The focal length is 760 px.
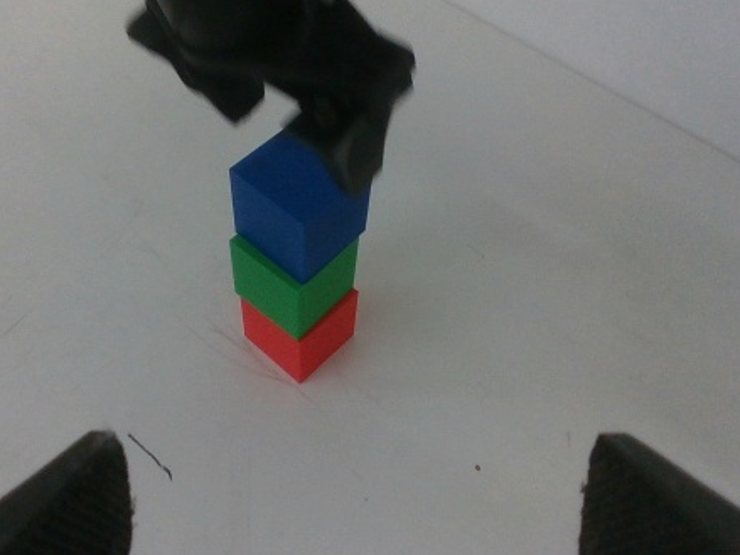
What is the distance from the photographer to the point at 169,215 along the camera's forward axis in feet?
1.72

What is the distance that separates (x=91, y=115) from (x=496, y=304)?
0.33 metres

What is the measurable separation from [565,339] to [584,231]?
0.298 feet

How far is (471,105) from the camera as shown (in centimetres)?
61.0

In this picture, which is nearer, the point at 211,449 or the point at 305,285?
the point at 305,285

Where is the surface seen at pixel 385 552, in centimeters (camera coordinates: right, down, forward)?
(0.8, 15.0, 41.9)

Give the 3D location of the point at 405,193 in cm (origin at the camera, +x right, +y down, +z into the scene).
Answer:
(2.6, -6.2, 55.9)

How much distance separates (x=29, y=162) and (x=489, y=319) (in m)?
0.34

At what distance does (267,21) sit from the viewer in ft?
0.85

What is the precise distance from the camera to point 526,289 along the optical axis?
1.717ft

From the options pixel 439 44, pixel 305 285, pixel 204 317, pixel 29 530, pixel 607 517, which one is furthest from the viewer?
pixel 439 44

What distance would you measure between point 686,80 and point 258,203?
1.291ft

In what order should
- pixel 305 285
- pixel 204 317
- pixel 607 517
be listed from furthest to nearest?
pixel 204 317
pixel 305 285
pixel 607 517

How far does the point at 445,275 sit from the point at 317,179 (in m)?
0.18

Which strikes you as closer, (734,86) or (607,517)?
(607,517)

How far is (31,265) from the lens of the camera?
49.6 centimetres

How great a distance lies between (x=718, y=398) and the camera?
49.4cm

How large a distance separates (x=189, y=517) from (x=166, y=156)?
264 millimetres

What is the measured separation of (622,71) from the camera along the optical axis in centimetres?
63.2

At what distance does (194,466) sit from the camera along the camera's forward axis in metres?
0.43

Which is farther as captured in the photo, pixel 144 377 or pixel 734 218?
pixel 734 218

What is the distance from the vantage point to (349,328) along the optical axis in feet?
1.56

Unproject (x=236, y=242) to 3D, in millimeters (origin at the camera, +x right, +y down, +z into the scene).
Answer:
(-71, -19, 404)
